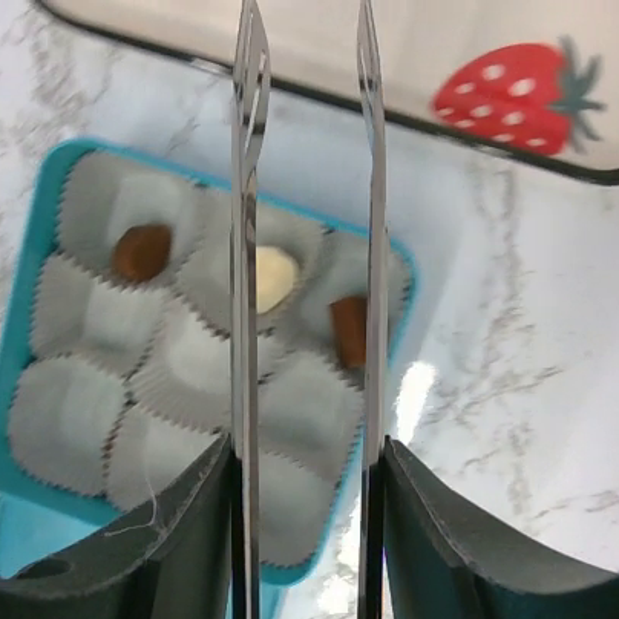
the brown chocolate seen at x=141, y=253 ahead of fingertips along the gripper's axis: 163 mm
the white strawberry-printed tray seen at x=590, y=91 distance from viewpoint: 301 mm
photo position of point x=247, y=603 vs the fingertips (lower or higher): lower
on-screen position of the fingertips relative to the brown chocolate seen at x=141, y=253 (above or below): below
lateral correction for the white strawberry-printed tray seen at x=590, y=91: right
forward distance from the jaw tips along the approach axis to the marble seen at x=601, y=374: 130 mm
